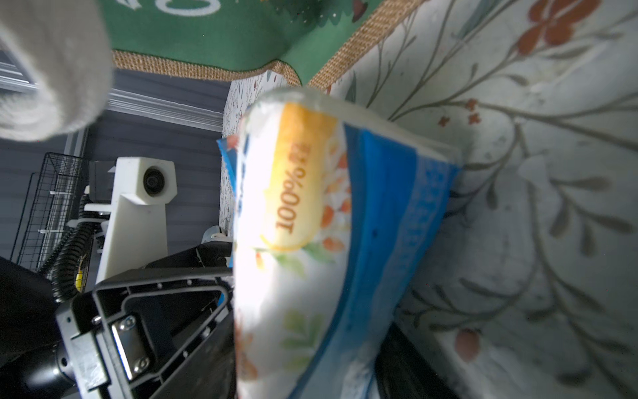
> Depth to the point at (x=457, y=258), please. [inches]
3.1 inches
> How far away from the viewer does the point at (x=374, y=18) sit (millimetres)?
115 millimetres
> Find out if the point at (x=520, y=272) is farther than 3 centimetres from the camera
yes
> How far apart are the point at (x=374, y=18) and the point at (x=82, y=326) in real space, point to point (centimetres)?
19.7 centimetres
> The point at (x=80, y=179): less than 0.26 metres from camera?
no
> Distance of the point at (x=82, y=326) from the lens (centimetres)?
10.1 centimetres
